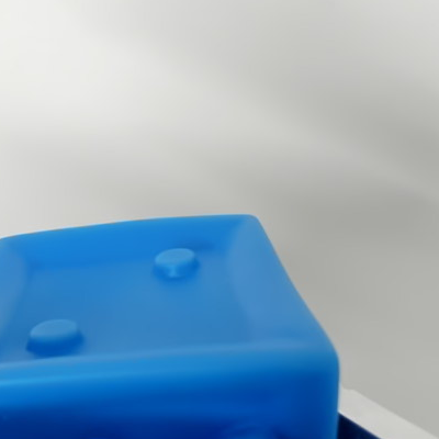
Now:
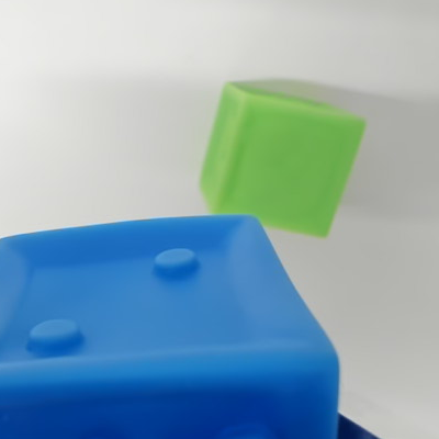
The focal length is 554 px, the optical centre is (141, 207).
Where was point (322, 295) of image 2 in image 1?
out of view
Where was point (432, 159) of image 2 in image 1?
out of view
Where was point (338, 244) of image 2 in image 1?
out of view
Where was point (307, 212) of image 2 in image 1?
out of view
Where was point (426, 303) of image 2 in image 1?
out of view
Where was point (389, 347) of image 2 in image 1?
out of view
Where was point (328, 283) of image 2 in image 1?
out of view
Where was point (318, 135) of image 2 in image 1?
out of view
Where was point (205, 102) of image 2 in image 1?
out of view
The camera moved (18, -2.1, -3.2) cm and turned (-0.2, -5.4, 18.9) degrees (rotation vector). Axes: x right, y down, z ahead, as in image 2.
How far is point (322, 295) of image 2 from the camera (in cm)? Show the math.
Same point in image 1: out of view, so can't triangulate
Estimated depth ~ 31.2 cm
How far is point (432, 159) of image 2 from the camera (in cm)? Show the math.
Same point in image 1: out of view, so can't triangulate
Estimated depth ~ 29.0 cm
